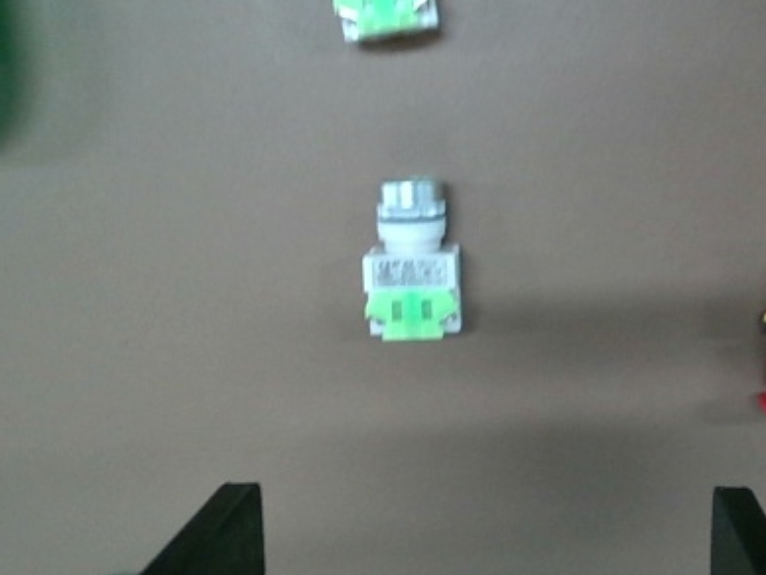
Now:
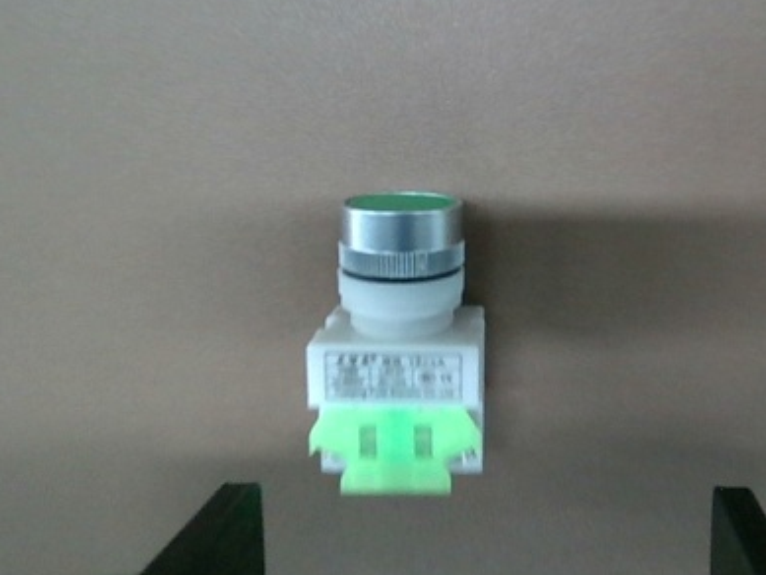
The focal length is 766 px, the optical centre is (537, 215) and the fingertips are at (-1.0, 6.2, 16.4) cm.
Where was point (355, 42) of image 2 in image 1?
[380, 98]
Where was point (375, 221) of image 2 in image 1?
[397, 189]
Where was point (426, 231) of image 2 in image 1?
[424, 195]
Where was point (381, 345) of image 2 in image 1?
[402, 255]
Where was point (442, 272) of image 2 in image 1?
[434, 217]
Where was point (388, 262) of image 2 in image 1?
[404, 212]
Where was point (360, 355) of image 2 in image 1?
[391, 261]
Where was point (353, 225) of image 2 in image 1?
[384, 194]
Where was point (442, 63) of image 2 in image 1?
[429, 107]
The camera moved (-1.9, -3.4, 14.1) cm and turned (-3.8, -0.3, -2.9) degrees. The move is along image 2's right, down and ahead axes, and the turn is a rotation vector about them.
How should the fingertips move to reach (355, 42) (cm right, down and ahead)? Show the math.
Match in image 1: (380, 98)
Lens distortion: small
With the camera's turn undone = (380, 98) rotated by (3.8, 0.3, 2.9) degrees = (390, 38)
Shift in x = 390 - 355 = 35 px
Pixels from centre = 390 - 537 = -147 px
Depth = (focal length * move right - pixels from centre * move ahead) / shift = (766 * (-1.9) - (-147) * 14.1) / 35 = (-1455.4 - (-2072.7)) / 35 = 617.3 / 35 = 17.6 cm
Right of the camera = (x - centre x) * depth / focal length = (355 - 537) * 17.6 / 766 = -4.2 cm
Down from the camera = (y - centre y) * depth / focal length = (42 - 215) * 17.6 / 766 = -4.0 cm
Offset = (right, down, depth) - fingertips = (-4.2, -4.0, 17.6) - (-1.0, 6.2, 16.4) = (-3.2, -10.2, 1.2) cm
Between the fingers? no
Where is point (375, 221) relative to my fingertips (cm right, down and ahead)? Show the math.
Match in image 1: (397, 189)
Lens distortion: small
With the camera's turn undone = (397, 189) rotated by (3.8, 0.3, 2.9) degrees = (403, 131)
Shift in y = 131 - 221 = -90 px
Pixels from centre = 131 - 215 = -84 px
Depth = (focal length * move down - pixels from centre * move ahead) / shift = (766 * (-3.4) - (-84) * 14.1) / (-90) = (-2604.4 - (-1184.4)) / (-90) = -1420 / (-90) = 15.8 cm
Right of the camera = (x - centre x) * depth / focal length = (375 - 537) * 15.8 / 766 = -3.3 cm
Down from the camera = (y - centre y) * depth / focal length = (221 - 215) * 15.8 / 766 = 0.1 cm
Offset = (right, down, depth) - fingertips = (-3.3, 0.1, 15.8) - (-1.0, 6.2, 16.4) = (-2.3, -6.1, -0.6) cm
Between the fingers? no
